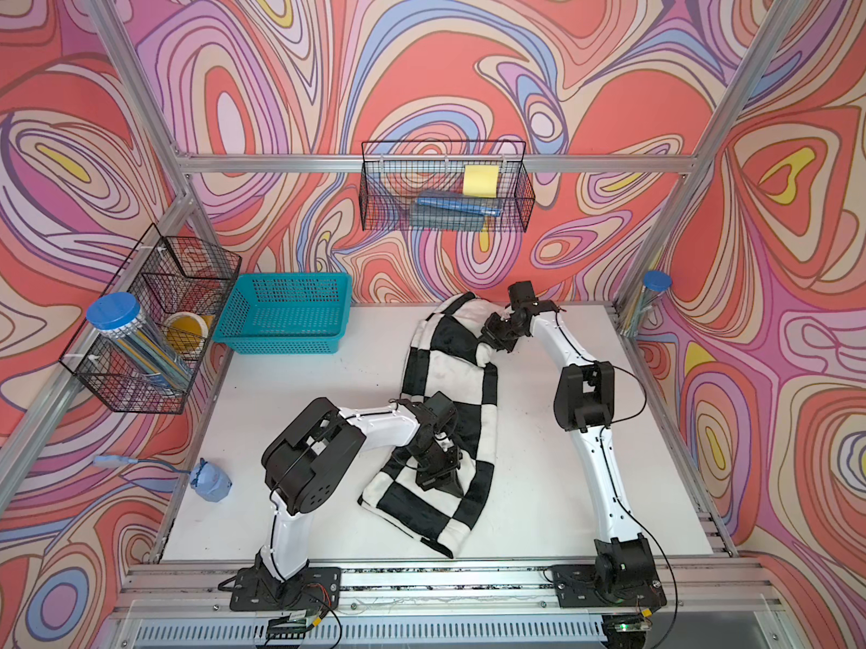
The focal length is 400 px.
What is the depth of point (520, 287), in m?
0.96
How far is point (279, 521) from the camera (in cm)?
56.0
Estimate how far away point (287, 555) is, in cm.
59.7
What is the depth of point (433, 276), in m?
1.19
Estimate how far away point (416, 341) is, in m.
1.12
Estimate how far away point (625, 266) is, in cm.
116.6
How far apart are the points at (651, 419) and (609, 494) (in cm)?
39.8
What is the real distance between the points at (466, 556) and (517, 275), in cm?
76.8
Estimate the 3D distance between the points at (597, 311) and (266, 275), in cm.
100.9
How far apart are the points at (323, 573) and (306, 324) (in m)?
0.67
